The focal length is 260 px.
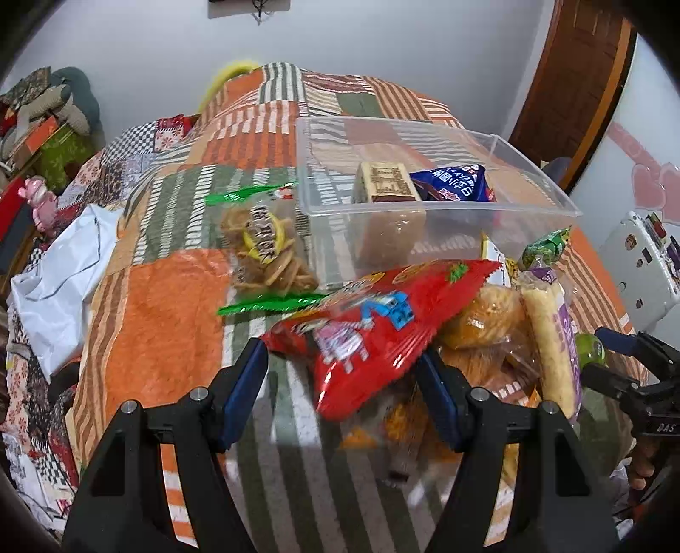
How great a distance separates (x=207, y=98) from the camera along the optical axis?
3.444ft

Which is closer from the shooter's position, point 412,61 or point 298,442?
point 298,442

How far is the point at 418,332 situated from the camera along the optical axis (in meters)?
0.082

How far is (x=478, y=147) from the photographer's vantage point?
0.880 feet

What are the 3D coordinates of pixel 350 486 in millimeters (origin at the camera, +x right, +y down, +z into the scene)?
(5, 111, 105)

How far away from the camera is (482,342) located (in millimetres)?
121

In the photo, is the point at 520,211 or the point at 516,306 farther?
the point at 520,211

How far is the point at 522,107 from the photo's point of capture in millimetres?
1432

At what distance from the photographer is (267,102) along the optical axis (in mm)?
429

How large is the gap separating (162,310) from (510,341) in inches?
9.90

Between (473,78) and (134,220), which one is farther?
(473,78)

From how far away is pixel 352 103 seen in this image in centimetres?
52.3

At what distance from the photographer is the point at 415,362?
3.99 inches

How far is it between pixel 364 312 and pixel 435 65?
1.864 m

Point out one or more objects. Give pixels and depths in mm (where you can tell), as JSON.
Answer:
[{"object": "red snack bag", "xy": [374, 335], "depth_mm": 82}, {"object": "blue bag", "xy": [454, 182], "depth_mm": 214}, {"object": "clear plastic bin", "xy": [429, 206]}, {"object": "white sheet", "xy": [59, 277]}, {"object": "brown biscuit box", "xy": [384, 182], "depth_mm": 180}]

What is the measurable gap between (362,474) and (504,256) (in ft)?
0.621

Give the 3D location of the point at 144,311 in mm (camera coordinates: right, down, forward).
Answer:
(-164, 30, 171)

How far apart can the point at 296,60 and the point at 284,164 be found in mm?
1253
